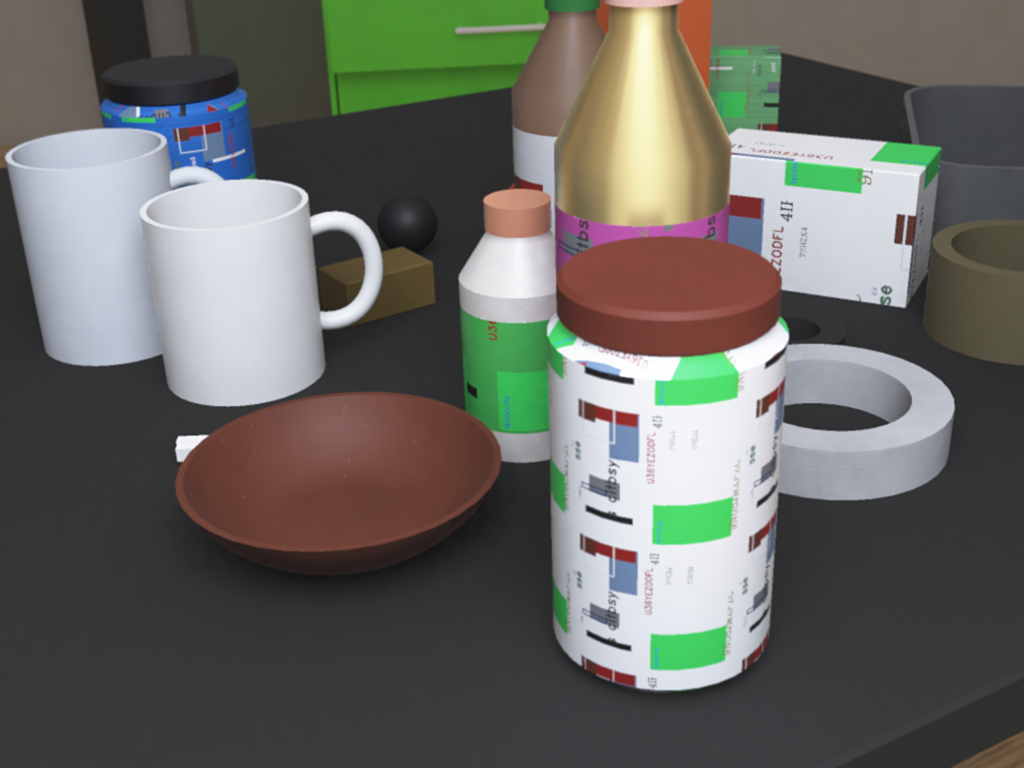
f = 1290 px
Depth-wise, of pixel [565, 463] and the block seen at [396, 290], the nearer is pixel [565, 463].
Depth comparison of the mug seen at [93, 238] and pixel [334, 43]: the farther is pixel [334, 43].
Taking depth into account, pixel [334, 43] and the mug seen at [93, 238] are 69.5 in apart.
Of the two, pixel [679, 462] and the box seen at [835, 212], the one nearest the camera is pixel [679, 462].
Pixel [497, 377] lies at roughly 23.0 in from the camera.
Measured point to point, the box seen at [835, 212] and the block seen at [396, 290] are 10.2 in apart.
The camera is separated from pixel [536, 634] by 19.0 in.
Pixel [347, 446] has a depth from the camera of 23.3 in.
